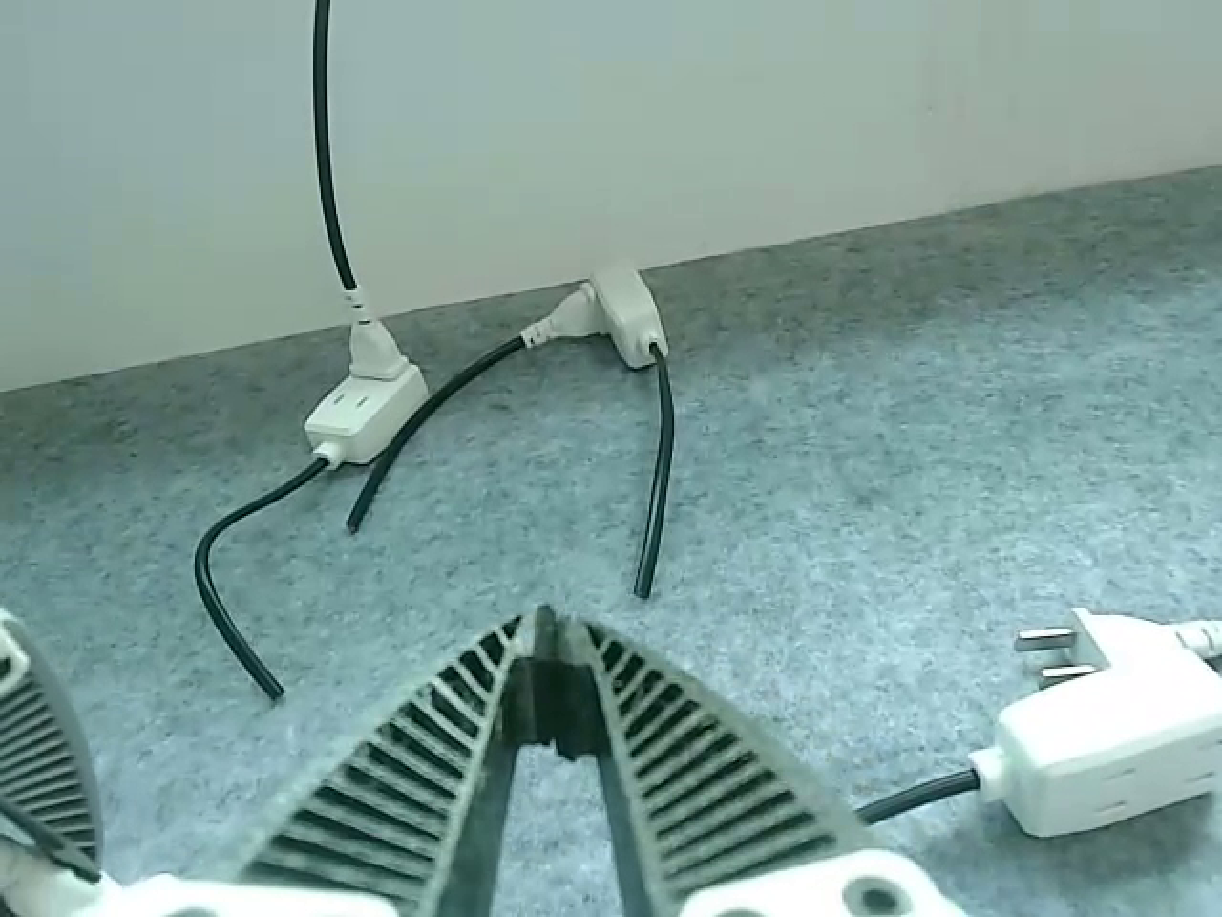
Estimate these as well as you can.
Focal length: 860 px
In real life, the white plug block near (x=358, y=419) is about 5.2 centimetres long.
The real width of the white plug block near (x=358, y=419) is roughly 3.2 centimetres.
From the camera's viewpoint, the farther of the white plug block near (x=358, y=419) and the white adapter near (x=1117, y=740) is the white plug block.
